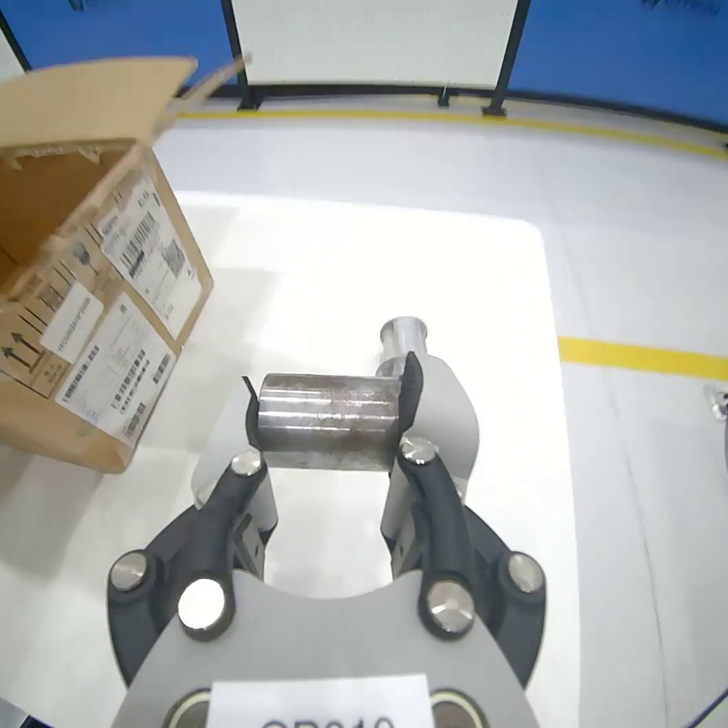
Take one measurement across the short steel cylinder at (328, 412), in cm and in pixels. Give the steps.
Actual size: about 3.2 cm
Edges: (327, 469), (330, 376)
Size in the image = sqrt((330 - 327)^2 + (469 - 376)^2) = 93 px
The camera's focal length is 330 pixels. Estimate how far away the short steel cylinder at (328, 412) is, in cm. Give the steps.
Distance from the camera = focal length * actual size / size in the image = 330 * 3.2 / 93 = 11.4 cm
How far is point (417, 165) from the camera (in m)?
1.704
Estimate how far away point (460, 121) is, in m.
1.936
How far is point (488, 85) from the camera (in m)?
1.824
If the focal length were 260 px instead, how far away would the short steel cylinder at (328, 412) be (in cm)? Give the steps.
Distance from the camera = focal length * actual size / size in the image = 260 * 3.2 / 93 = 8.9 cm
